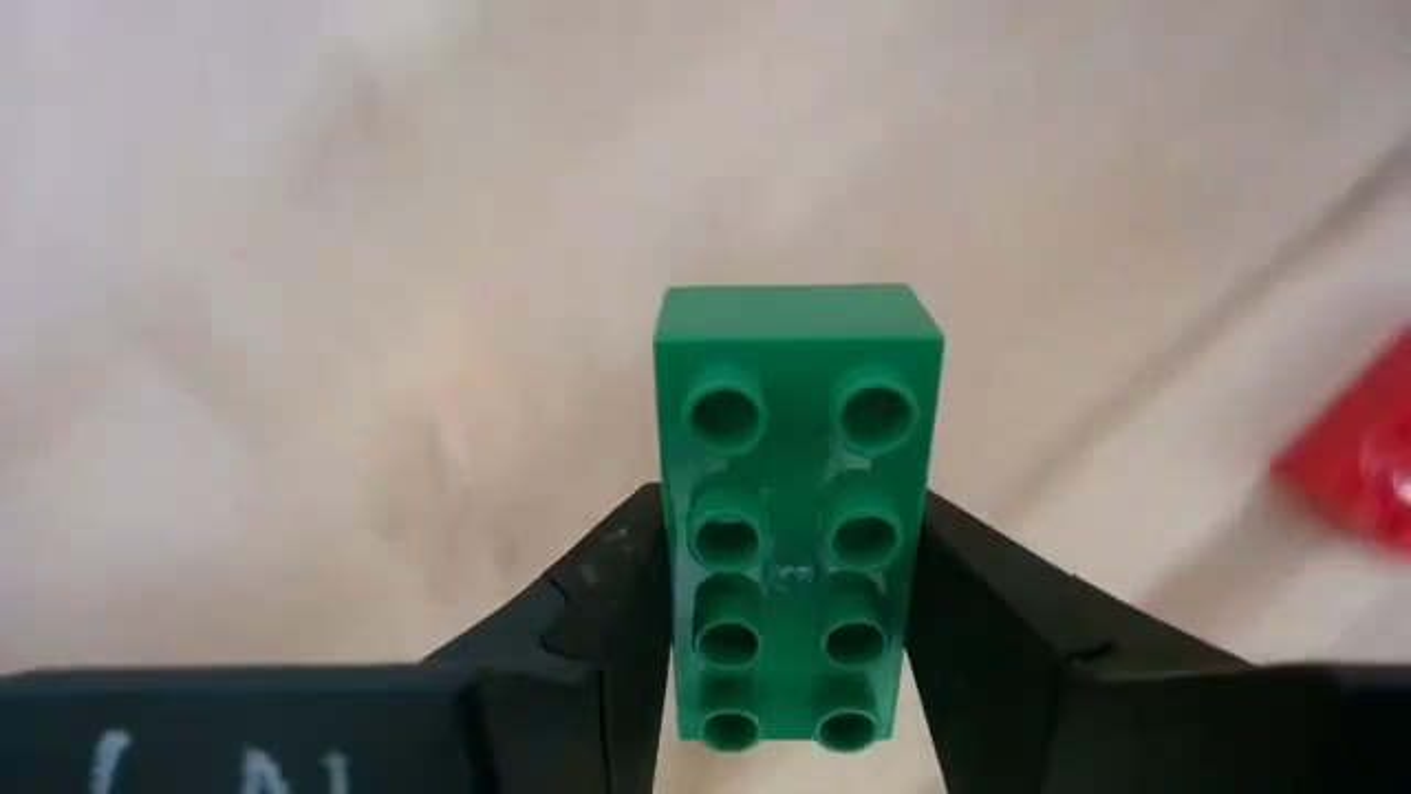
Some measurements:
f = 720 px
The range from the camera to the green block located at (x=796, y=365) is 8 cm.
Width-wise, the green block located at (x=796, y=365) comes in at 3 cm.
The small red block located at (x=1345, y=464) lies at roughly 18 cm from the camera.
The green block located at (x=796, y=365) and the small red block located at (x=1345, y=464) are 19 cm apart.
